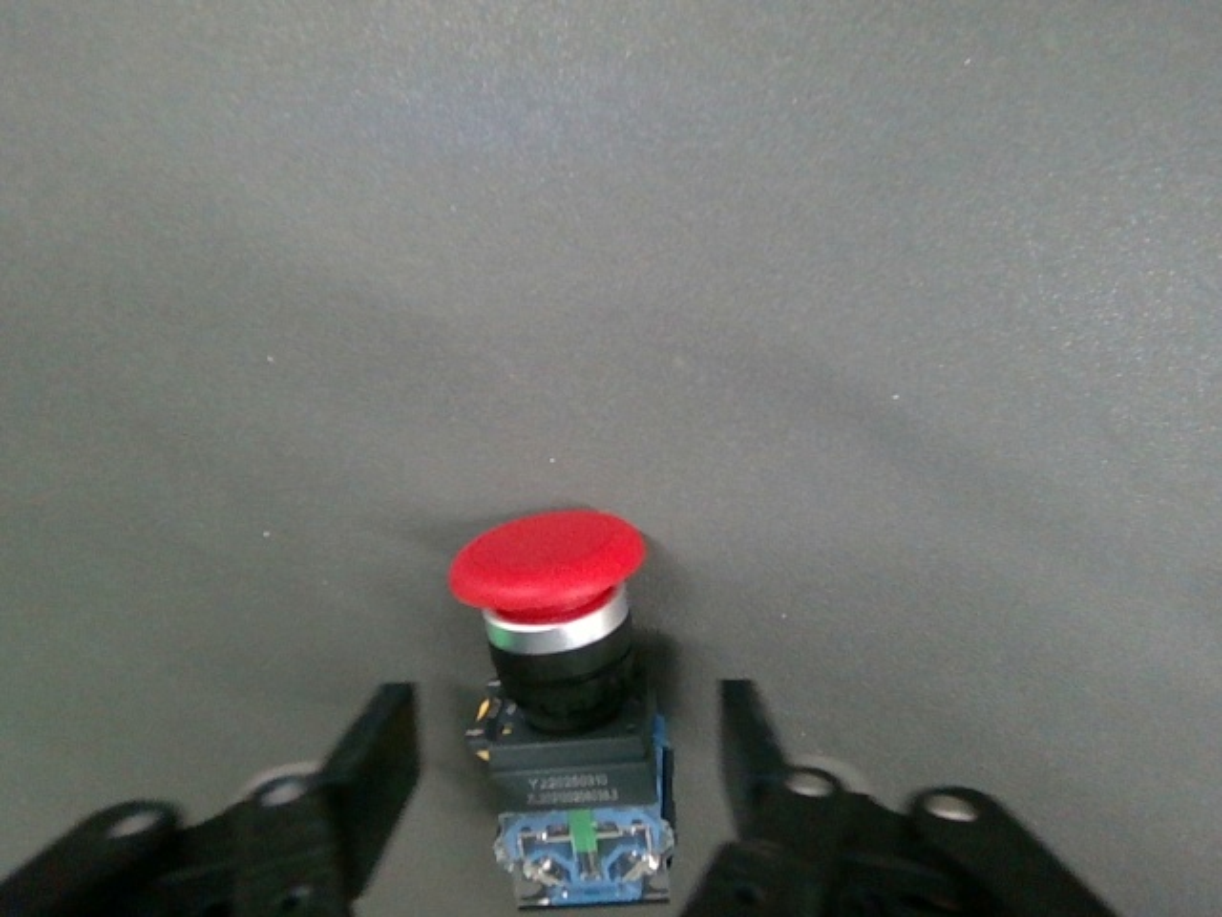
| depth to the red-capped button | 13.6 cm. |
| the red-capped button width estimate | 3.8 cm. |
